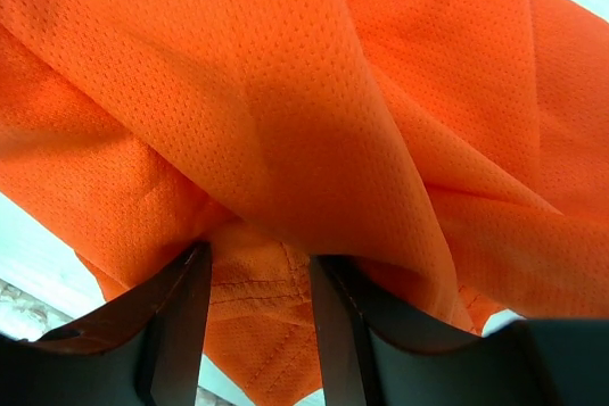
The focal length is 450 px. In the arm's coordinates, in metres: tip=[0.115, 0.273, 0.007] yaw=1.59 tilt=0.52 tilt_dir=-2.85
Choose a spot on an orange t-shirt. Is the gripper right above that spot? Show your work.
Orange t-shirt: pixel (240, 67)
Where the gripper would land: (259, 253)
Error right in the image: about 0.001 m
Error up in the image: about 0.063 m
Image right, in the arm's axes = (cos(yaw), sin(yaw)) = (cos(1.59), sin(1.59)) = (-0.019, 1.000)
Image up, in the arm's axes = (-sin(yaw), cos(yaw)) = (-1.000, -0.019)
Move = error right * image right + error up * image up = 0.001 * (-0.019, 1.000) + 0.063 * (-1.000, -0.019) = (-0.063, 0.000) m
Target = tip + move = (0.115, 0.273) + (-0.063, 0.000) = (0.052, 0.273) m
Distance to move = sqrt((-0.063)^2 + 0.000^2) = 0.063 m
Lined up (within 0.02 m)? 0.063 >= 0.02, so no
